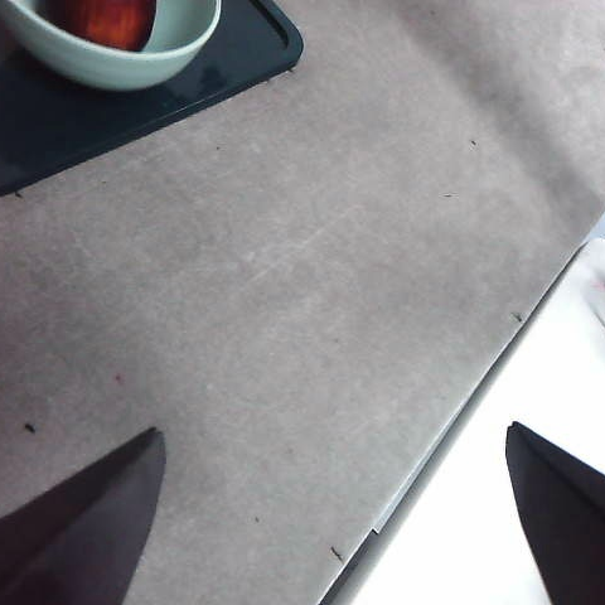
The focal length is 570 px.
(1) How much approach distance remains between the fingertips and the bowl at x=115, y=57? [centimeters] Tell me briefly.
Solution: I'd say 21 cm.
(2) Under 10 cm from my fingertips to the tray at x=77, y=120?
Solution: No.
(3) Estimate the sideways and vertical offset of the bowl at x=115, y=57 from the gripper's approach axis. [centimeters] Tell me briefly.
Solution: Move 11 cm left and 9 cm up.
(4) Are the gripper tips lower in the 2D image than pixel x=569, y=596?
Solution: No.
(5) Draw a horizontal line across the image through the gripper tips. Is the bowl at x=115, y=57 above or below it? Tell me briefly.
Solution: In the image, the bowl at x=115, y=57 is above the gripper tips.
